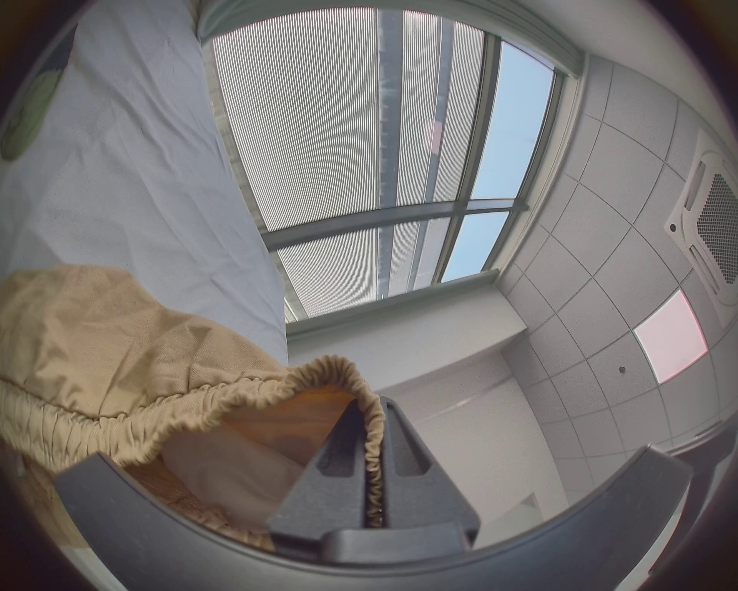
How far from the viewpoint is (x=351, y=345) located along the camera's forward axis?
79.86 inches

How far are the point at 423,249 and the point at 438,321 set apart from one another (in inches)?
33.59

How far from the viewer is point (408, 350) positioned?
2.007 m

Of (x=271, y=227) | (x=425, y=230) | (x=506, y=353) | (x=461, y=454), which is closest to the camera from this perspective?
(x=271, y=227)

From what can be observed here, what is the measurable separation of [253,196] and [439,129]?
1.309 m

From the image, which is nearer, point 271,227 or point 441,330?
point 271,227

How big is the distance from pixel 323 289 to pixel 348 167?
1066 millimetres

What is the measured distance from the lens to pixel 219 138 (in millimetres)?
639

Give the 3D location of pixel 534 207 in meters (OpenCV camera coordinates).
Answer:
(1.780, -0.947, 1.641)

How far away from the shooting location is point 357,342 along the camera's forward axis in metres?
2.049

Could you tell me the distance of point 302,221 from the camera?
136.9cm

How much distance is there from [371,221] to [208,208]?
1054 mm

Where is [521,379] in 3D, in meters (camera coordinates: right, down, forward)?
(2.226, 1.212, 2.328)

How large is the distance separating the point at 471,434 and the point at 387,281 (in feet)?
7.306

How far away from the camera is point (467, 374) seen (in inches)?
97.78

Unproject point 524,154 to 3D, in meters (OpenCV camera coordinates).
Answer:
(1.496, -1.359, 1.348)

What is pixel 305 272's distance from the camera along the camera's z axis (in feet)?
5.253

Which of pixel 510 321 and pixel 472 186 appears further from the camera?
pixel 510 321

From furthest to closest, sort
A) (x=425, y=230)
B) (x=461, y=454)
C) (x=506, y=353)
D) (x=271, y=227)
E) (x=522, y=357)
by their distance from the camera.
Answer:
(x=506, y=353) > (x=522, y=357) > (x=461, y=454) > (x=425, y=230) > (x=271, y=227)

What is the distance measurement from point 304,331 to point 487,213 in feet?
7.341

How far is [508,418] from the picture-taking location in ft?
6.972

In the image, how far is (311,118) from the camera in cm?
83.7

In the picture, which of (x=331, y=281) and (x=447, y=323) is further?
(x=447, y=323)
